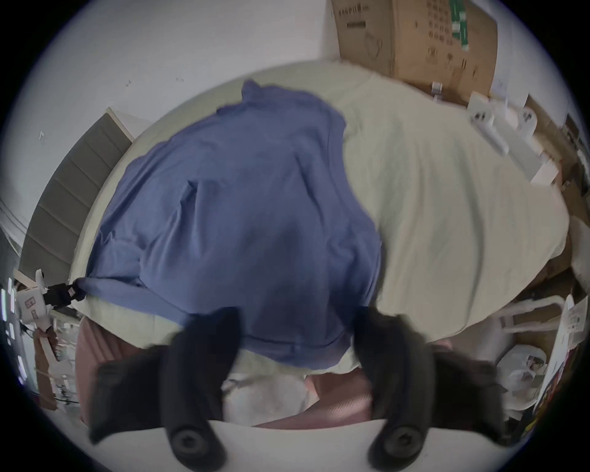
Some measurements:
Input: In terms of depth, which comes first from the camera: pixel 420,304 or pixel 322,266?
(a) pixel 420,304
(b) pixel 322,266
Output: (a)
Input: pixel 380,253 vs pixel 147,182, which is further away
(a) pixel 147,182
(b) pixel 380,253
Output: (a)
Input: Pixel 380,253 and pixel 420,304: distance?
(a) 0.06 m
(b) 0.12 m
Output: (a)
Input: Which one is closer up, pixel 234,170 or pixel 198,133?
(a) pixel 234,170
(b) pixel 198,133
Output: (a)
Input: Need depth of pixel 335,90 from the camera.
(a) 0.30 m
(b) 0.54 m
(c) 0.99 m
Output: (a)
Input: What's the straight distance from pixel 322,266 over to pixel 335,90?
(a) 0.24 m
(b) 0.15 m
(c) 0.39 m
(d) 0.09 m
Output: (c)
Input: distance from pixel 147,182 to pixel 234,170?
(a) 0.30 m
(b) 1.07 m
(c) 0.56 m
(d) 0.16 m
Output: (a)
